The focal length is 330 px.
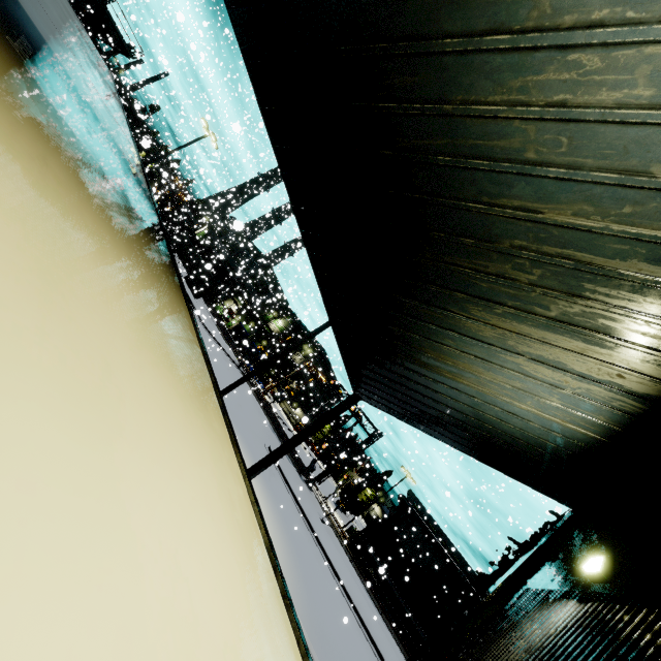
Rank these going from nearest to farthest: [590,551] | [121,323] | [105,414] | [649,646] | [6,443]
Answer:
[6,443] → [105,414] → [121,323] → [649,646] → [590,551]

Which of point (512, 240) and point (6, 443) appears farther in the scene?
point (512, 240)

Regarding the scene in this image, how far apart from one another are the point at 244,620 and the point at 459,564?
184ft

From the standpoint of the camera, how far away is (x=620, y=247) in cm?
314

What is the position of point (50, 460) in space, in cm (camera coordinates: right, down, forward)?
(-61, 28, 72)

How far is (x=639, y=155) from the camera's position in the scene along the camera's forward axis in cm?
258

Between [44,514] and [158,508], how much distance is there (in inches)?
15.5

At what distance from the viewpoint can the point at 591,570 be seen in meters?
4.06

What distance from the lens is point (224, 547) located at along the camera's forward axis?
1.25 m

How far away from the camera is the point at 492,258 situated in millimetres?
4035

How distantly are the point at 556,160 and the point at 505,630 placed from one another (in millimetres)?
6605

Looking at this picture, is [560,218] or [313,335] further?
[313,335]

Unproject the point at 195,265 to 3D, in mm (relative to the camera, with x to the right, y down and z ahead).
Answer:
(-19524, -9351, 47875)

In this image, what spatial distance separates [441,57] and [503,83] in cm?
57

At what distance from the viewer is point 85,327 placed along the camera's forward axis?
3.74ft

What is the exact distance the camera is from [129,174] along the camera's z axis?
12.0 ft

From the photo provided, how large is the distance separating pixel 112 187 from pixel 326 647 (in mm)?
15471

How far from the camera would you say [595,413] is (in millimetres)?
5062

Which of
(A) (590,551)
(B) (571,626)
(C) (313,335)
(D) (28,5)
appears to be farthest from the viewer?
(C) (313,335)

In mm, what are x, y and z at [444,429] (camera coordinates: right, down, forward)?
(3038, 2625, 8797)

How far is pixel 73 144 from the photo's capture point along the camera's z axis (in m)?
2.20

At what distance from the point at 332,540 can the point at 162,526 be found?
103ft

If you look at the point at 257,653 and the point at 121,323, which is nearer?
the point at 257,653
